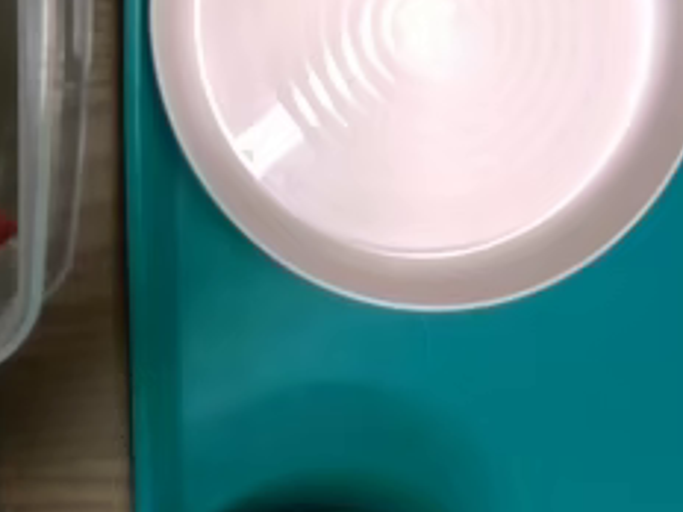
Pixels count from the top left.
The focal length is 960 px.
(1) What distance is point column 395, row 42 from the camera at (inches)?
Solution: 12.4
(2) For this image, determine the depth of point column 104, row 507. (in inches)
Solution: 12.7
(3) What's the distance to point column 304, row 404 from the camera position (inches)?
Solution: 13.0
(4) Work out how far point column 298, row 310 is from point column 646, row 180. (in inches)
Solution: 4.9
(5) Where along the depth axis is point column 242, row 201, counting from the camera (inches)?
Solution: 11.8
(6) How far is point column 478, row 292 to point column 304, row 404 (inches)?
Solution: 2.8
